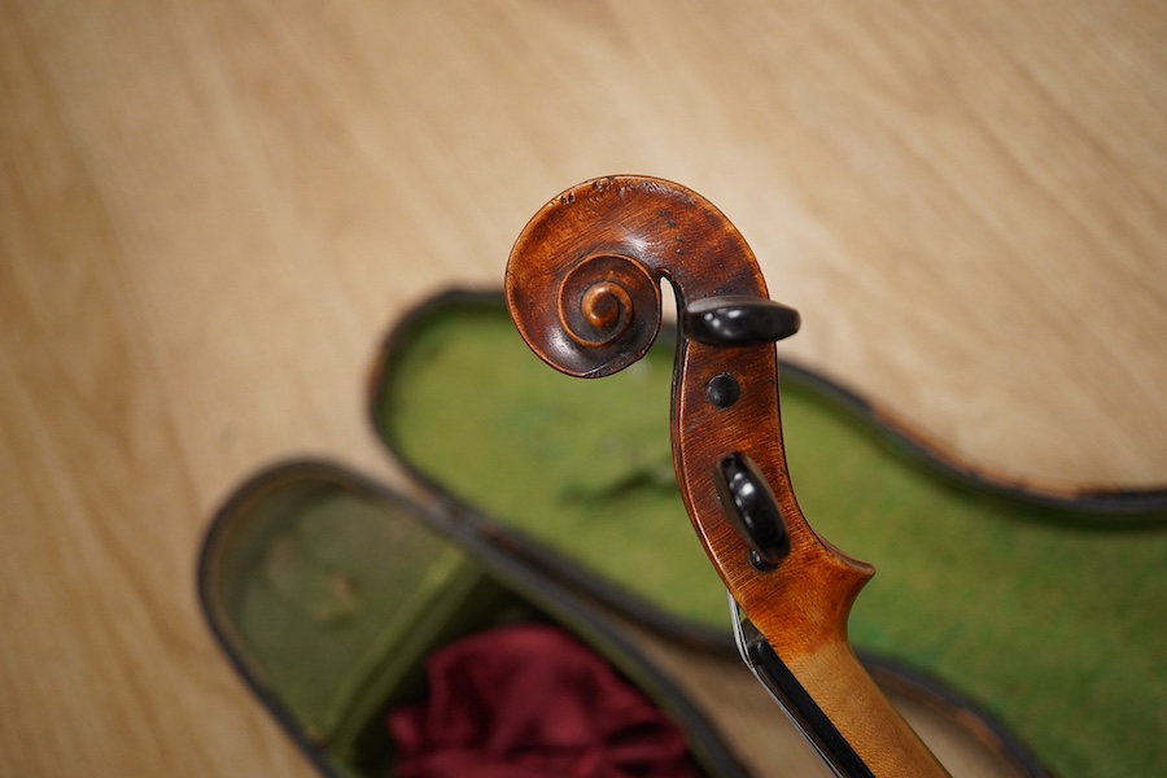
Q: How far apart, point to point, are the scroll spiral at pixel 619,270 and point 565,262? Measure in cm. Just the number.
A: 1.2
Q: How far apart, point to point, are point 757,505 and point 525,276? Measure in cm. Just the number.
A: 7.5
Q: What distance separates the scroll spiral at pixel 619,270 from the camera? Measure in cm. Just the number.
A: 29.2
